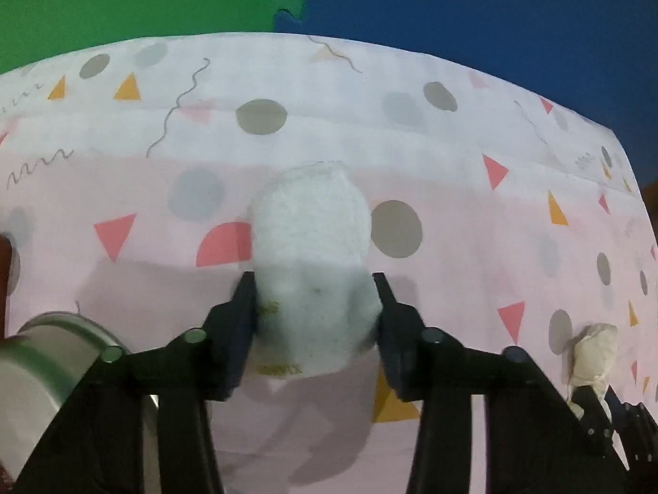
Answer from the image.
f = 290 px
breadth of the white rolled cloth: 4.3 cm
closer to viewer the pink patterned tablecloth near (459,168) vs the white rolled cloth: the white rolled cloth
